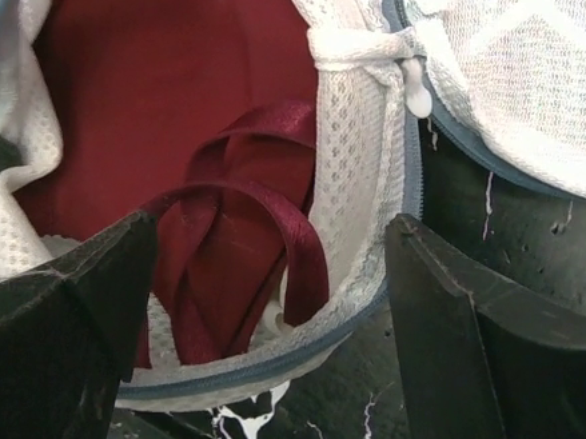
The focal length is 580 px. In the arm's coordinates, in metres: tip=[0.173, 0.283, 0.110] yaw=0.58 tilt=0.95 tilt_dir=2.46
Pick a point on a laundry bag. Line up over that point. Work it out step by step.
Laundry bag: pixel (140, 2)
Where the gripper would land: (291, 221)
Error right in the picture ≈ -0.064 m
Error up in the picture ≈ 0.074 m
Picture right, in the arm's axes = (cos(yaw), sin(yaw)) = (cos(0.58), sin(0.58)) = (0.836, 0.548)
Picture up, in the arm's axes = (-sin(yaw), cos(yaw)) = (-0.548, 0.836)
Move = error right * picture right + error up * picture up = -0.064 * (0.836, 0.548) + 0.074 * (-0.548, 0.836) = (-0.094, 0.027) m
Goal = tip + move = (0.173, 0.283) + (-0.094, 0.027) = (0.079, 0.310) m
Distance to move = sqrt((-0.094)^2 + 0.027^2) = 0.098 m
Lined up already (within 0.02 m)? 0.098 >= 0.02, so no
